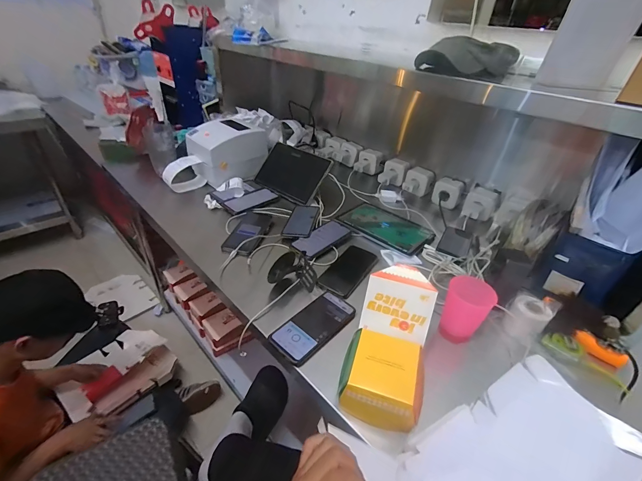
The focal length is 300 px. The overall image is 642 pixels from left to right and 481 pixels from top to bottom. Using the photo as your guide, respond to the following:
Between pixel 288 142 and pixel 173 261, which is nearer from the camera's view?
pixel 288 142

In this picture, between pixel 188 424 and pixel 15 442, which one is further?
pixel 188 424

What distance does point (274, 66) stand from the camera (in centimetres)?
153.5

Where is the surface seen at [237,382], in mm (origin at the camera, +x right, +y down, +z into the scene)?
(-338, 577, 1230)

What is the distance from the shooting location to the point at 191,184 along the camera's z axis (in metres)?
1.046

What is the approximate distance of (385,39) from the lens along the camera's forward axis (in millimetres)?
1126

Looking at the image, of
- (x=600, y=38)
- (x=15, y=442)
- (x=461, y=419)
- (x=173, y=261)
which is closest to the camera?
(x=461, y=419)

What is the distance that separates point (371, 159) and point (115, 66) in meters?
1.978

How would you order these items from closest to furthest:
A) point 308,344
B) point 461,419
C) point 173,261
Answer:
point 461,419, point 308,344, point 173,261

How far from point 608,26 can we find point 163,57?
5.604ft

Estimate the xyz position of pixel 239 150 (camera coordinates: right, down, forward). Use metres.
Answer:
(-0.280, -0.306, 1.037)

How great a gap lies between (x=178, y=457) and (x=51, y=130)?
2256 mm

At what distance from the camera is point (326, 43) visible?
4.170ft

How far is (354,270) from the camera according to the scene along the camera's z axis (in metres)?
0.735

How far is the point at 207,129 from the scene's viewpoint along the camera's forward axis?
3.395 ft

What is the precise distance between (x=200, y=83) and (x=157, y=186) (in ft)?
2.082

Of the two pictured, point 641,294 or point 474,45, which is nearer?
point 641,294

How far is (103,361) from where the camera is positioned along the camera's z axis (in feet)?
4.140

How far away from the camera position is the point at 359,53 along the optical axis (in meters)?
1.214

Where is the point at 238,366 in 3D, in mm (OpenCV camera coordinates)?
(-337, 517, 1240)

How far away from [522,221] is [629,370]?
359 mm

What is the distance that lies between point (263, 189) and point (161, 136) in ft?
1.722

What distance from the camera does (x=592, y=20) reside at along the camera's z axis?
60.8 centimetres
